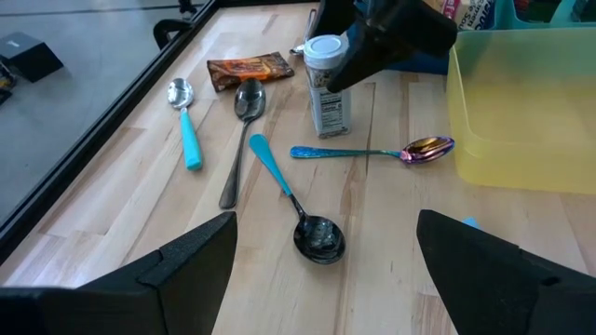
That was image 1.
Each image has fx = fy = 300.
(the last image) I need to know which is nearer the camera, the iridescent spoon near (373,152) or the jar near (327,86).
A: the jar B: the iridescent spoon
A
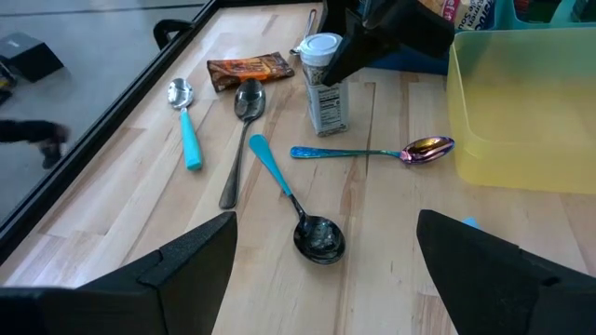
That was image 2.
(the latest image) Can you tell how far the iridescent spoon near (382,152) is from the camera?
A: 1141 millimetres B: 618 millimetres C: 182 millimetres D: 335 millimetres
D
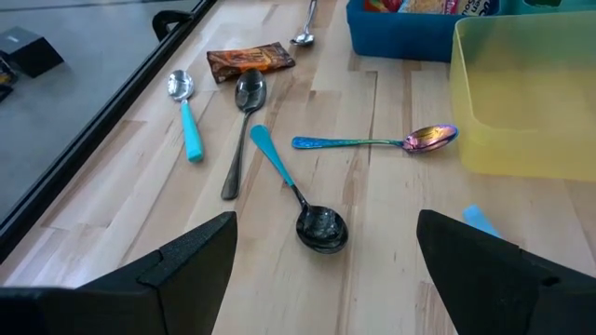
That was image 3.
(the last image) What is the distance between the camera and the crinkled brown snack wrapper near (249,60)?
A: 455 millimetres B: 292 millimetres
A
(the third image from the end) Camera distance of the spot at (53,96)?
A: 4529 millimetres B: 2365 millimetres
B
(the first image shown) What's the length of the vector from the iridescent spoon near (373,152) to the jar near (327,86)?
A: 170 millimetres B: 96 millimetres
B
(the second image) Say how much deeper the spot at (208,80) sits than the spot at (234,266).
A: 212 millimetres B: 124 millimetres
A
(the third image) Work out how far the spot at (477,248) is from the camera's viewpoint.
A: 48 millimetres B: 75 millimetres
B
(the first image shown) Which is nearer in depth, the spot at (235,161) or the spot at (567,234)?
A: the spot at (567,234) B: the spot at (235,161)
A
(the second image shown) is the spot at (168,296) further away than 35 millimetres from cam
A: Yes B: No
A
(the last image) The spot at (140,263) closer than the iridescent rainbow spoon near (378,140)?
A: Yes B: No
A
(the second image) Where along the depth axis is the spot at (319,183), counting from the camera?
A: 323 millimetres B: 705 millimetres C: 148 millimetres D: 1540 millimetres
A
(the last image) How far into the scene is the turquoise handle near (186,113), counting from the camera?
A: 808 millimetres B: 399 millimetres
B
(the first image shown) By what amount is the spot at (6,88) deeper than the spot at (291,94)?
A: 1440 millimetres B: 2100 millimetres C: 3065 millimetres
B
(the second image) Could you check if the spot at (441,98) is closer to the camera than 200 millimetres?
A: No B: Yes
A
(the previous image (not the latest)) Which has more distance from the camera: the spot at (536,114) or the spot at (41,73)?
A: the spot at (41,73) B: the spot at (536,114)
A
